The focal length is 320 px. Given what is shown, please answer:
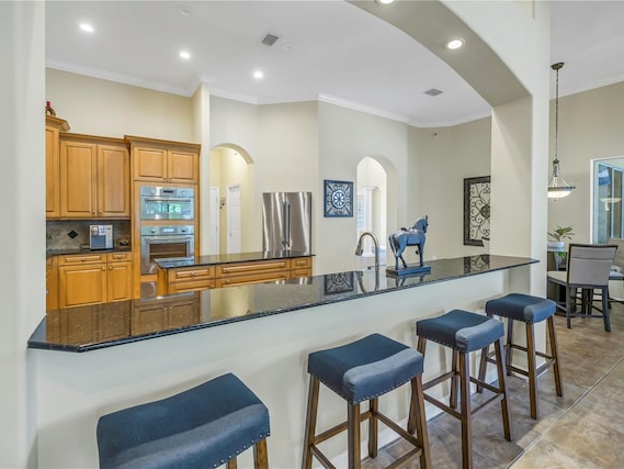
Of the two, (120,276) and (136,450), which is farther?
(120,276)

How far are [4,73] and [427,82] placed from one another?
495 centimetres

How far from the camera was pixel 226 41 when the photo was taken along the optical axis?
11.9 feet

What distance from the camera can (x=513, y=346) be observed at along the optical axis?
243 cm

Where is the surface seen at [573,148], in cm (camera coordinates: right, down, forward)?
(407, -133, 497)

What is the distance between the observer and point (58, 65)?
405 centimetres

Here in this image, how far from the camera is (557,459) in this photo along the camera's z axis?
175cm

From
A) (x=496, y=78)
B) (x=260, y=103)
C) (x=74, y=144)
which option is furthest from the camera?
(x=260, y=103)

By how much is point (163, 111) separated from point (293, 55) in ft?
7.16

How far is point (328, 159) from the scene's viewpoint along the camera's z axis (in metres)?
5.22

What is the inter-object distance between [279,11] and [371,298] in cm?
294

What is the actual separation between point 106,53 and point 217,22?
1.61m

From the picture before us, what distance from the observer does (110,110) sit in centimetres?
442

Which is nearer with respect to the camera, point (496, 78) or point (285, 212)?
point (496, 78)

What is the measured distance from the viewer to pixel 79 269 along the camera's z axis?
3.94 meters

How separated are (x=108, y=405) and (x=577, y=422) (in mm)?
2661

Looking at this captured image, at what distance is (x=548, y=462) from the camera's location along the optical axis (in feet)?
5.66

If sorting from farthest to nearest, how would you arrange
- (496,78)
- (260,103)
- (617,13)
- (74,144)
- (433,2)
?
(260,103)
(74,144)
(617,13)
(496,78)
(433,2)

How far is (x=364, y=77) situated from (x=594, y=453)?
4490 mm

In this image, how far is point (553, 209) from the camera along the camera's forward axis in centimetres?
520

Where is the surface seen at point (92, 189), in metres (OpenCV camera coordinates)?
(-2.91, -0.60, 4.24)

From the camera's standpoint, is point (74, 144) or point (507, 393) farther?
point (74, 144)

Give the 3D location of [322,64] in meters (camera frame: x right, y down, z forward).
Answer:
(0.14, -2.22, 4.16)
